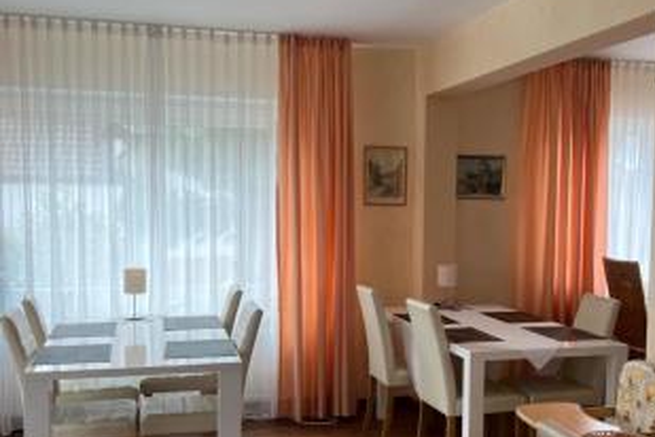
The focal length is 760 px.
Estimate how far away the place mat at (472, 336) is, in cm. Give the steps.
Endpoints: (447, 339), (498, 337)
Real size ~ 28.4 cm
Size in pixels = sqrt((498 - 447)**2 + (339 - 337)**2) = 51 px
Distance from the camera = focal length * real size / size in pixels = 760 * 28.4 / 51 = 423.2 cm
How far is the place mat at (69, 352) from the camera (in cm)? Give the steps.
Endpoints: (35, 356), (111, 352)
Real size ~ 36.3 cm
Size in pixels = sqrt((111 - 35)**2 + (356 - 352)**2) = 76 px
Distance from the camera = focal length * real size / size in pixels = 760 * 36.3 / 76 = 363.0 cm
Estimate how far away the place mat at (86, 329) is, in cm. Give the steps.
Endpoints: (50, 331), (115, 329)
Real size ~ 36.6 cm
Size in pixels = sqrt((115 - 50)**2 + (331 - 329)**2) = 65 px
Distance from the camera = focal length * real size / size in pixels = 760 * 36.6 / 65 = 427.9 cm
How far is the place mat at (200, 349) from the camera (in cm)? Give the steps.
Endpoints: (164, 351), (236, 348)
Real size ~ 36.3 cm
Size in pixels = sqrt((236 - 164)**2 + (351 - 348)**2) = 72 px
Distance from the camera = focal length * real size / size in pixels = 760 * 36.3 / 72 = 383.2 cm
